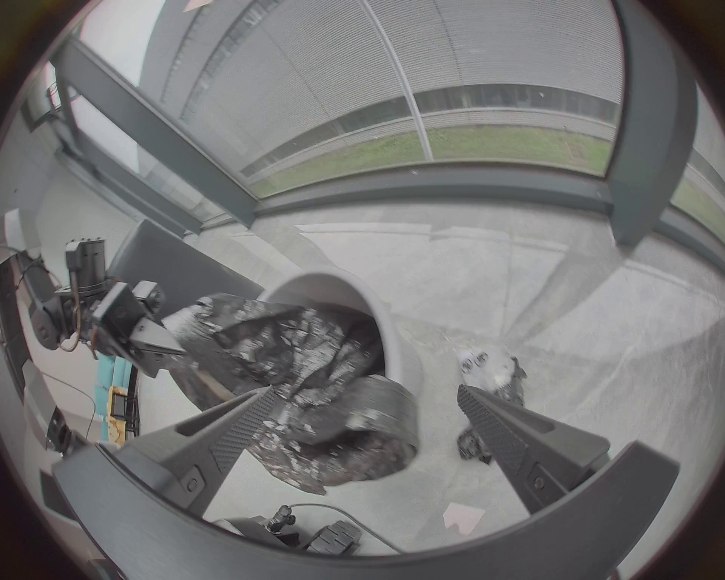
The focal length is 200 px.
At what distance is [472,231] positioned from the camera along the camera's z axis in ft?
1.31

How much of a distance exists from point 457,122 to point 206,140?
97.4cm

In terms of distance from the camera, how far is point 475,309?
342 millimetres

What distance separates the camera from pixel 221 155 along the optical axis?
665 mm

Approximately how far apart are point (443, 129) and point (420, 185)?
0.508ft

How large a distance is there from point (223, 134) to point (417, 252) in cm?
87.3

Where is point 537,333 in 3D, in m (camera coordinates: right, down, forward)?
(0.309, 0.074, 0.272)

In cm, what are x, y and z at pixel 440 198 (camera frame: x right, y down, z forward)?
(20.5, -24.6, 47.1)

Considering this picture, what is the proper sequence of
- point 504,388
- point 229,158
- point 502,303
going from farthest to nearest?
point 229,158, point 502,303, point 504,388

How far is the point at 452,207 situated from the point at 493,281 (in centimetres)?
21.8

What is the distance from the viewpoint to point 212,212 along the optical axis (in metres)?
1.36

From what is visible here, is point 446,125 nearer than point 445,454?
No

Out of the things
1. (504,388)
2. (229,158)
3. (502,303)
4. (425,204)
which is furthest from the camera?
(229,158)

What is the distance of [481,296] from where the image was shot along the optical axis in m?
0.35

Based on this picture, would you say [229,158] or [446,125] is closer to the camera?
[446,125]

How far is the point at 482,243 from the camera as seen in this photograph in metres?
0.38

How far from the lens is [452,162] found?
1.425 feet

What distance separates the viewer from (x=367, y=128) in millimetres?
433

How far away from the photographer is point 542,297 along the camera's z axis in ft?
0.94

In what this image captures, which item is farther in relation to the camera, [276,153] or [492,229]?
[276,153]

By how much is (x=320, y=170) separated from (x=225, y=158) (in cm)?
51.3

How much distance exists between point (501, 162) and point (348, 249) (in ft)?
1.55

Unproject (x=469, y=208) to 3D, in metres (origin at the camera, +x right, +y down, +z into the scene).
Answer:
(0.261, -0.203, 0.422)
